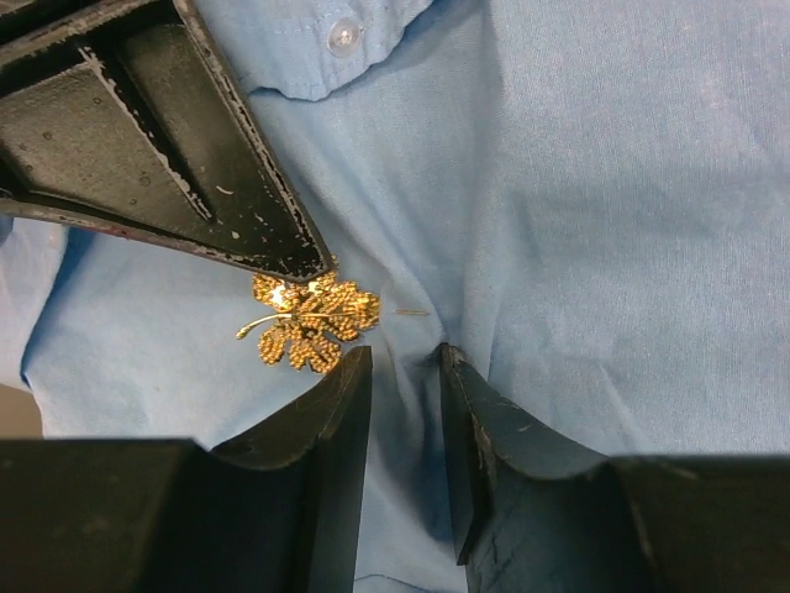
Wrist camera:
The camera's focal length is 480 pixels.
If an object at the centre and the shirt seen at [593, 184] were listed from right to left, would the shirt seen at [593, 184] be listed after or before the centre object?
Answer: before
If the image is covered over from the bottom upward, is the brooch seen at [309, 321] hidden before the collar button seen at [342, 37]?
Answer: yes
